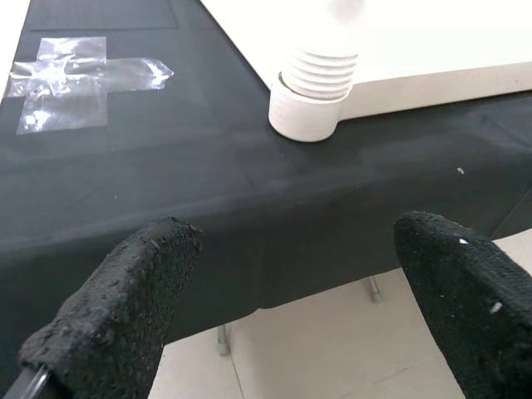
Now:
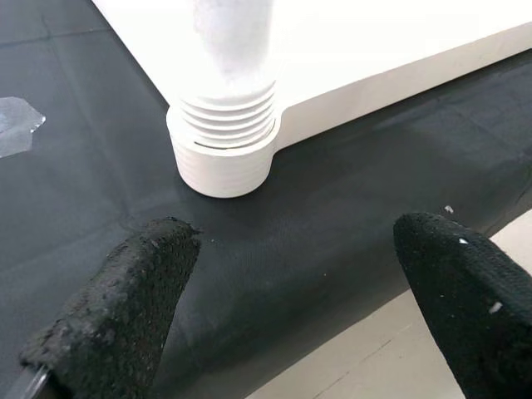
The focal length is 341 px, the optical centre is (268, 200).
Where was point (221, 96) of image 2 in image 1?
[318, 53]
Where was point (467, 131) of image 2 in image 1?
[491, 130]
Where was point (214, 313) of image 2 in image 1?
[287, 203]
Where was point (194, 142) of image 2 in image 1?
[289, 88]
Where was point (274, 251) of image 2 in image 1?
[332, 176]
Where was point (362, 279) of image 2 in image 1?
[393, 213]
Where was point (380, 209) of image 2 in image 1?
[413, 166]
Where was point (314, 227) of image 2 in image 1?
[362, 168]
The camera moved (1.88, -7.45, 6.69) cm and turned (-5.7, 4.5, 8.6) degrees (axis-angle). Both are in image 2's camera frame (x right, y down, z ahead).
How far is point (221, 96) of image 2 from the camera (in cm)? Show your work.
In image 1: (318, 53)
Lens distortion: small
Corrected for the turn = (318, 53) rotated by (5.7, -4.5, -8.6) degrees = (267, 8)
Parallax in y = 8 − 96 = -88 px
Pixels from centre = 8 − 200 = -192 px
Depth = (focal length × move down − pixels from centre × move ahead) / parallax = (341 × (-7.45) − (-192) × 6.69) / (-88) = (-2540.45 − (-1284.48)) / (-88) = -1255.97 / (-88) = 14.3 cm
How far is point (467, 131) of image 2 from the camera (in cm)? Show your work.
In image 1: (491, 130)
Lens distortion: small
Corrected for the turn = (491, 130) rotated by (5.7, -4.5, -8.6) degrees = (446, 68)
Parallax in y = 68 − 131 = -63 px
Pixels from centre = 68 − 200 = -132 px
Depth = (focal length × move down − pixels from centre × move ahead) / parallax = (341 × (-7.45) − (-132) × 6.69) / (-63) = (-2540.45 − (-883.08)) / (-63) = -1657.37 / (-63) = 26.3 cm
